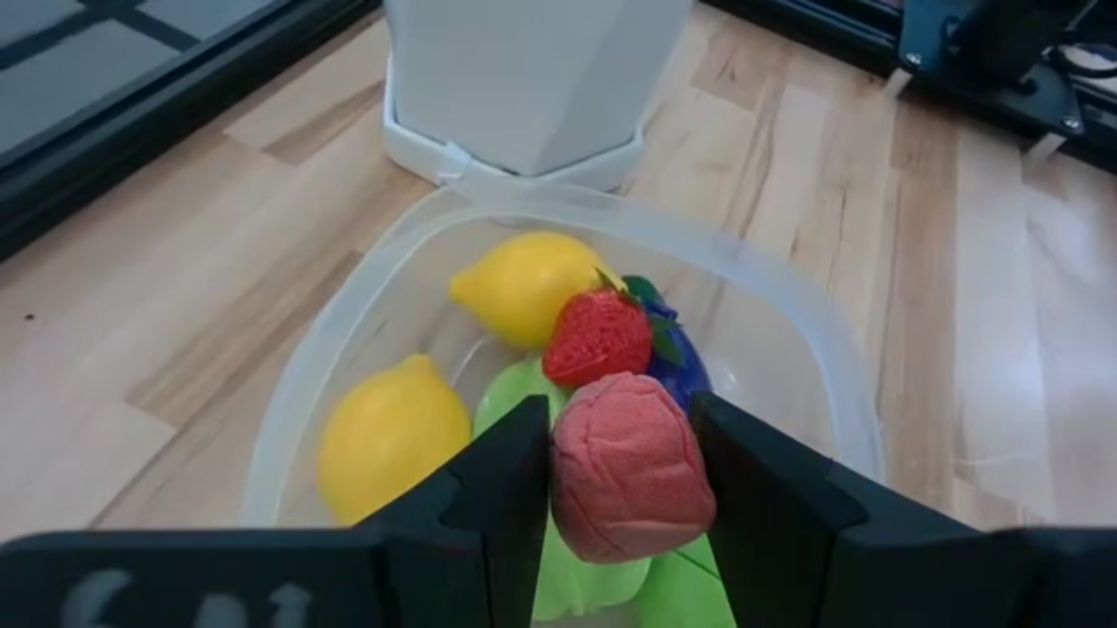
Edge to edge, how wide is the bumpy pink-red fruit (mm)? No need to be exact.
24 millimeters
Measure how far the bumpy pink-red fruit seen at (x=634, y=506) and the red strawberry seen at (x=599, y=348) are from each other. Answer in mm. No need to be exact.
78 millimeters
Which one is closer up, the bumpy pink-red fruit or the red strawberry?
the bumpy pink-red fruit
